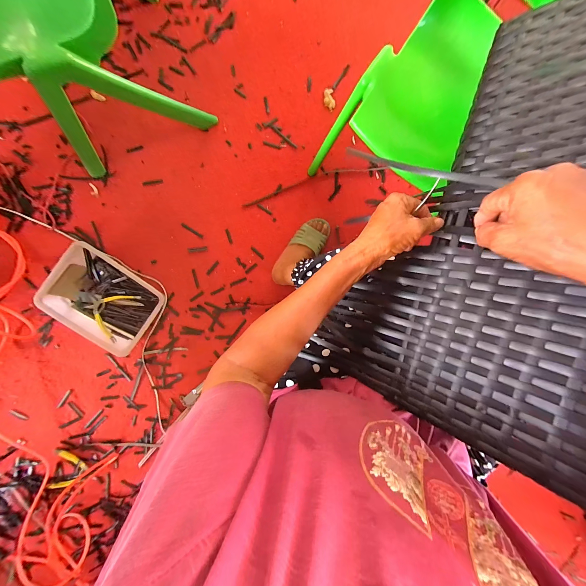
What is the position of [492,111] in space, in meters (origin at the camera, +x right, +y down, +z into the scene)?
(0.236, -0.215, 0.291)

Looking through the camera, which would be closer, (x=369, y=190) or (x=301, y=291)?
(x=301, y=291)

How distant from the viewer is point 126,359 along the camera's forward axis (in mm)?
722

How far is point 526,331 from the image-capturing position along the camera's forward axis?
0.798 feet

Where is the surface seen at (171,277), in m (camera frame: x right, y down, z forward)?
(-0.367, -0.048, 0.741)

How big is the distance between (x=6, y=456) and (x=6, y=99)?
3.413ft

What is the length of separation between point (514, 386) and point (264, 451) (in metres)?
0.248

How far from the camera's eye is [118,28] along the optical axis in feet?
2.253

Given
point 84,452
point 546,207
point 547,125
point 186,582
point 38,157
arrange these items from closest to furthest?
point 186,582 < point 546,207 < point 547,125 < point 38,157 < point 84,452

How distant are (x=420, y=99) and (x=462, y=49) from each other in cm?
10.0

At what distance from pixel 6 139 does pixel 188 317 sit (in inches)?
27.20

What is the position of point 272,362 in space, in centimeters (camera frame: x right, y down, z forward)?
(-2.4, 8.0, 28.2)

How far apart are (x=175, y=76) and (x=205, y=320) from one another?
28.06 inches

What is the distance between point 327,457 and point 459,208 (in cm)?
31.3

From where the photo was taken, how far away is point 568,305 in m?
0.226

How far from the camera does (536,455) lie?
0.225 meters

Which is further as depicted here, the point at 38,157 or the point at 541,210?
the point at 38,157

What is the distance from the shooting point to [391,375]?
0.328m

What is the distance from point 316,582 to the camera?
0.425 feet

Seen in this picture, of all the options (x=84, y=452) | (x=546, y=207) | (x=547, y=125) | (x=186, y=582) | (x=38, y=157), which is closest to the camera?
(x=186, y=582)

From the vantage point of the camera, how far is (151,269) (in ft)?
2.440

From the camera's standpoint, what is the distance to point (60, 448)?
74.4 centimetres

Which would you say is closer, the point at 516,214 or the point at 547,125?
the point at 516,214
